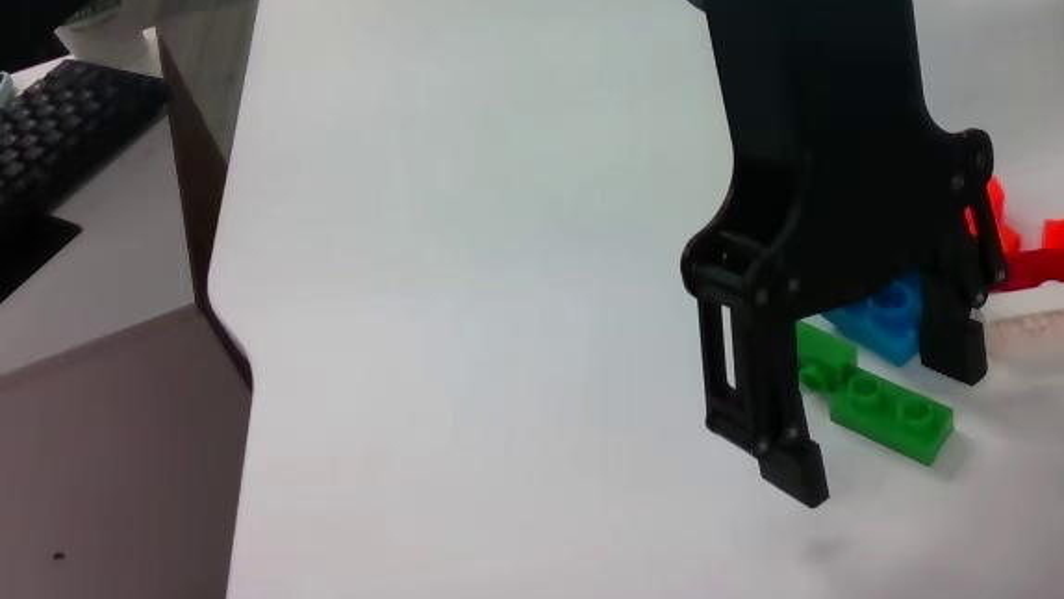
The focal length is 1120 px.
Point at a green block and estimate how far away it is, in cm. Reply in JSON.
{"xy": [883, 410], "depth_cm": 32.5}
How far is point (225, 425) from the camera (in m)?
0.799
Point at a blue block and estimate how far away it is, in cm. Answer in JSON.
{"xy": [883, 321], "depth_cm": 34.9}
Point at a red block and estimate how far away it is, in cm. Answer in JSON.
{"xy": [1061, 232], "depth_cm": 36.1}
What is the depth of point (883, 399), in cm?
32.7
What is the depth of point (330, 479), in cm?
35.5
